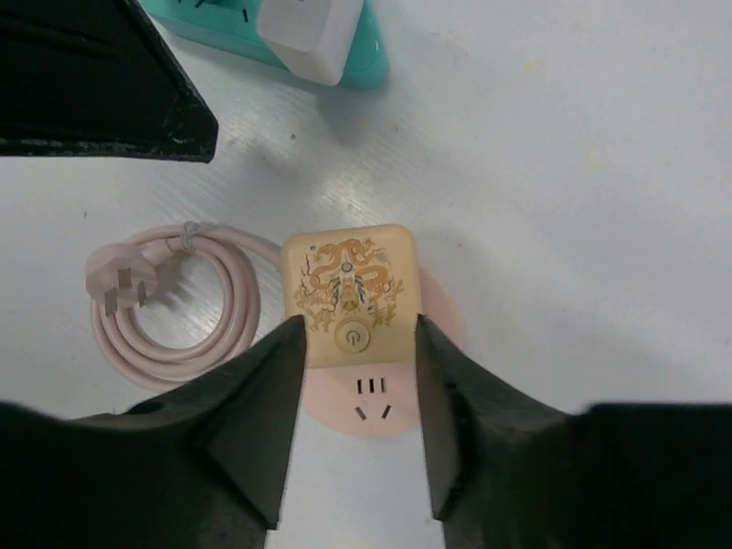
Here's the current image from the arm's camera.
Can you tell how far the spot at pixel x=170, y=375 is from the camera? Somewhere near 26.8 cm.
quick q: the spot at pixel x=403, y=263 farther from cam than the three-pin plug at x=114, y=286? no
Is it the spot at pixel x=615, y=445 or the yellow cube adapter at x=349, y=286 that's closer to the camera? The spot at pixel x=615, y=445 is closer.
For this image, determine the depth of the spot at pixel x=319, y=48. Roughly 20.0 cm from the viewpoint.
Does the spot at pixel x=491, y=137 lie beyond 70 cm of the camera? no
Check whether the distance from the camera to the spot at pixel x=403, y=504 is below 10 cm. no
